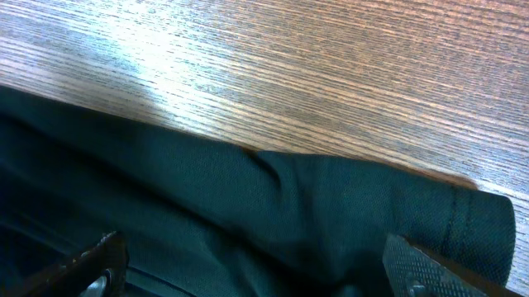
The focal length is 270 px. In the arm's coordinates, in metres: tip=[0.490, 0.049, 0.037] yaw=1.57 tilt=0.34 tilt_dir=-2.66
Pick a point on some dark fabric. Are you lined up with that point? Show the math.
Dark fabric: at (263, 223)
Going straight down, the gripper lands at: (276, 205)
Error right in the image ≈ -0.007 m
Error up in the image ≈ -0.011 m
Image right, in the arm's axes = (cos(yaw), sin(yaw)) = (cos(1.57), sin(1.57)) = (0.001, 1.000)
Image up, in the arm's axes = (-sin(yaw), cos(yaw)) = (-1.000, 0.001)
Move = error right · image right + error up · image up = -0.007 · (0.001, 1.000) + (-0.011) · (-1.000, 0.001) = (0.011, -0.007) m
Goal = tip + move = (0.490, 0.049) + (0.011, -0.007) = (0.501, 0.042) m
Length of the move = √(0.011² + (-0.007)²) = 0.013 m
Lined up (within 0.02 m)? 0.013 < 0.02, so yes
